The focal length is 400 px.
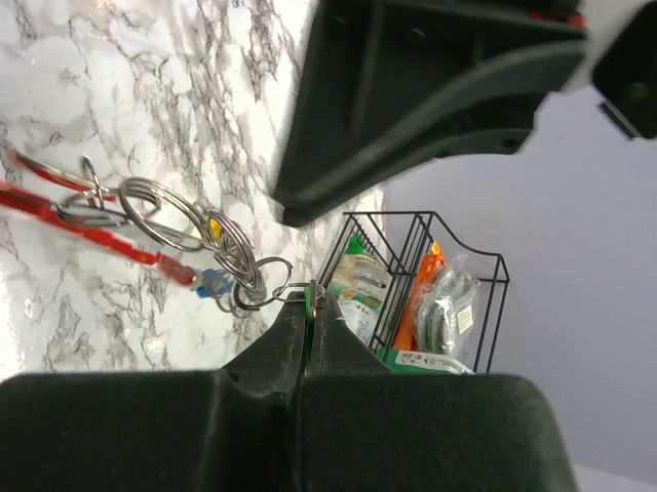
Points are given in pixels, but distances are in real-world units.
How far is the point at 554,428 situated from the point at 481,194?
73.7 cm

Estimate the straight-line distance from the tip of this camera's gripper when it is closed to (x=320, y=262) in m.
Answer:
0.522

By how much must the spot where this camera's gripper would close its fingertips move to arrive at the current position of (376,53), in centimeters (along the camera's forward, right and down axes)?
(0.2, 2.3, -9.3)

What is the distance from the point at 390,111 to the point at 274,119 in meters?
0.470

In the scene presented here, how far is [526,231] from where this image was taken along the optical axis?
67.9 centimetres

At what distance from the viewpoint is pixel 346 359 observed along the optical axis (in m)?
0.086

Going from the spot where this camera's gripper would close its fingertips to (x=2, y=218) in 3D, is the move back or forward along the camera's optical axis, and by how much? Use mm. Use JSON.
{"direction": "forward", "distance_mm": 190}

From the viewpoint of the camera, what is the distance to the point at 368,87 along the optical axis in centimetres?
14.9

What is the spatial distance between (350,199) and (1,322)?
0.343 m

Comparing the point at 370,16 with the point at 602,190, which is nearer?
the point at 370,16

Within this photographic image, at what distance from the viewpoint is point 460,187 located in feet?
2.420

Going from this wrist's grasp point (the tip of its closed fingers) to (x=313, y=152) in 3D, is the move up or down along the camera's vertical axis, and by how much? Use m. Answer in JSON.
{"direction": "up", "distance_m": 0.055}

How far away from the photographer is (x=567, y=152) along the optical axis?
62.8 cm

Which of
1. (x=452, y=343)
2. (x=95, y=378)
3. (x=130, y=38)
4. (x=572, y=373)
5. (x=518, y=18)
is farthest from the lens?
(x=572, y=373)

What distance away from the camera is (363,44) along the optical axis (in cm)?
15.2

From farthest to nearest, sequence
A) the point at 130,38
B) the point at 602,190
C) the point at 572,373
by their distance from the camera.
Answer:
the point at 572,373
the point at 602,190
the point at 130,38

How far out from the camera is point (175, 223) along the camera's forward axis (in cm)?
46.4

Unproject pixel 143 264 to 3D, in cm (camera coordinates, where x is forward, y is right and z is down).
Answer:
(43.8, -20.5, 1.8)

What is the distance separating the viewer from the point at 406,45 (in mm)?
153

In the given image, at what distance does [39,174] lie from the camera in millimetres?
360

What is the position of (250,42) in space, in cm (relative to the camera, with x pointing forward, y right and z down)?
(55.0, -11.0, -28.3)

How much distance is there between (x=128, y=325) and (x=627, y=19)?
45.8 centimetres

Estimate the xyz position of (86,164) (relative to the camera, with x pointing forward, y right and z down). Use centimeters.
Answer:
(38.4, -23.5, -8.1)

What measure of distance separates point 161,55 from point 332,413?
1.683 feet

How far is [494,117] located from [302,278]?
1.580 ft

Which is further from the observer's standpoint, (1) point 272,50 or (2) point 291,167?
(1) point 272,50

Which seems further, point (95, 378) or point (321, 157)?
point (321, 157)
